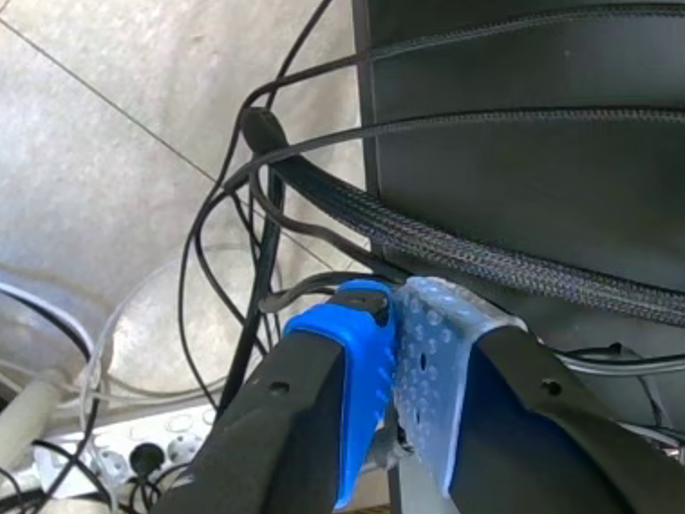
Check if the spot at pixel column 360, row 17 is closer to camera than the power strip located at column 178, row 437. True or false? true
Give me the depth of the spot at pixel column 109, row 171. About 0.838 m.
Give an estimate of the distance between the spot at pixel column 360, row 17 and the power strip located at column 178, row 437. Looks like 0.623 m.
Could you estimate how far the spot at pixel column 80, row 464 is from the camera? The spot at pixel column 80, row 464 sits about 0.812 m away.
